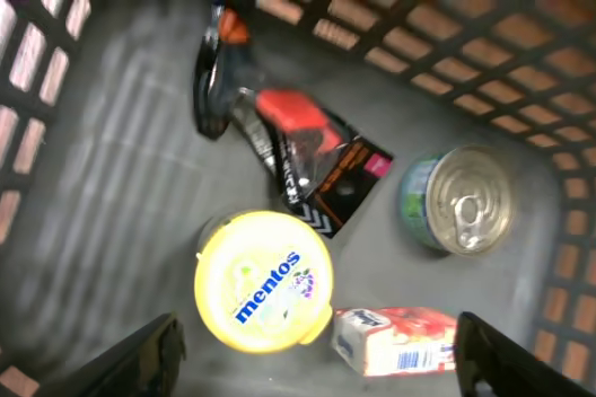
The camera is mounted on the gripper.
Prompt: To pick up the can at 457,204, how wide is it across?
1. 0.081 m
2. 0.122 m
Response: 1

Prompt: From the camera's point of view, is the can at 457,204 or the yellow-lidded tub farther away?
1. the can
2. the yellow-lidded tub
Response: 1

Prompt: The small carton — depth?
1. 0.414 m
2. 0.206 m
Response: 2

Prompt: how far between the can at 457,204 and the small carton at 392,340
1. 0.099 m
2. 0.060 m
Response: 1

